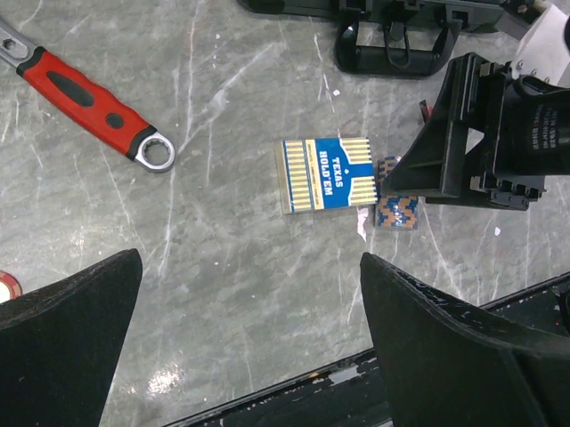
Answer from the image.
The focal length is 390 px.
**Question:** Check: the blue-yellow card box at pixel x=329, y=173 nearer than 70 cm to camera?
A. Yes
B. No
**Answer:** A.

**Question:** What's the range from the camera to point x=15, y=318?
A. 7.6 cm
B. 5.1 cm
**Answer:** A.

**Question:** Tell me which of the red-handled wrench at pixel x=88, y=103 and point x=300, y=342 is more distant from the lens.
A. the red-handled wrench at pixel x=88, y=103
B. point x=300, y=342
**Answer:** B.

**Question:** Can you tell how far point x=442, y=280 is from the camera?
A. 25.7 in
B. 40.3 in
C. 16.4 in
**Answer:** C.

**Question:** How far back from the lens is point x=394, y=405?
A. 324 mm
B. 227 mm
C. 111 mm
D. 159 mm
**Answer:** C.

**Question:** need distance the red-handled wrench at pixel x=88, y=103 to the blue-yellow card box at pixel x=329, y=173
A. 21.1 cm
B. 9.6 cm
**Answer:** A.

